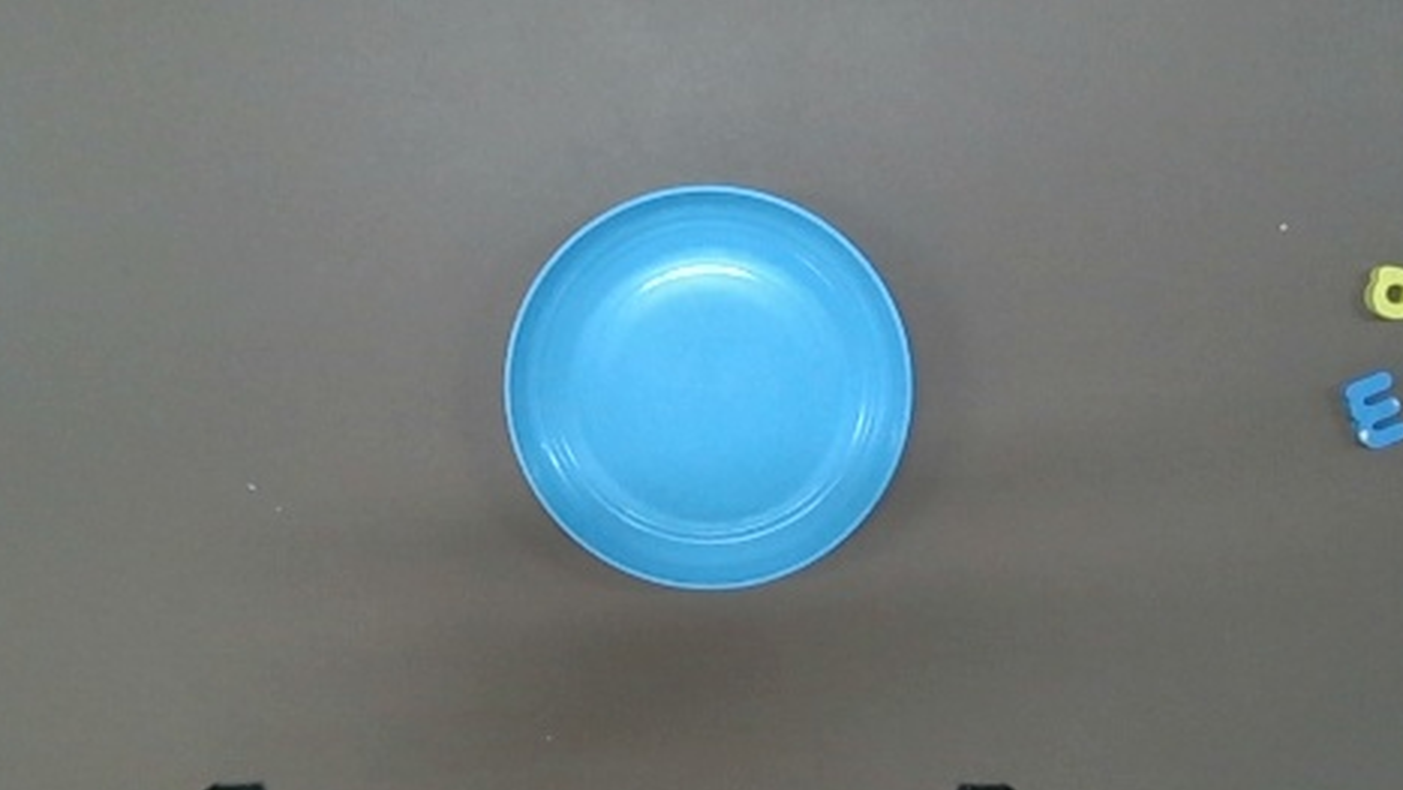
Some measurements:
[INFO] the blue plate @ (710, 364) camera range: 577 mm
[INFO] object width the blue plate @ (710, 364): 197 mm
